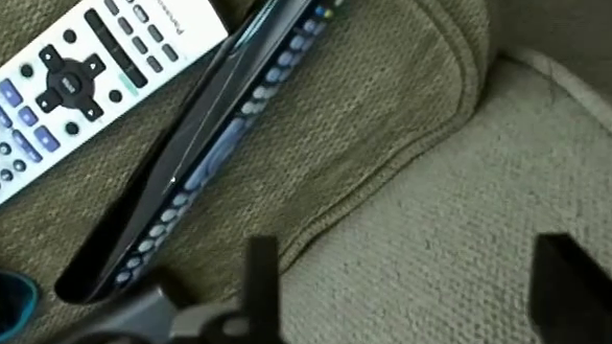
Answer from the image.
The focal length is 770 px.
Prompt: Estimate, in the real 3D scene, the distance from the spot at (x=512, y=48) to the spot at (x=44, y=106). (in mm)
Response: Around 236 millimeters.

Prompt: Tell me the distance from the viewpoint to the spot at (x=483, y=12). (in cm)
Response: Around 36.9 centimeters.

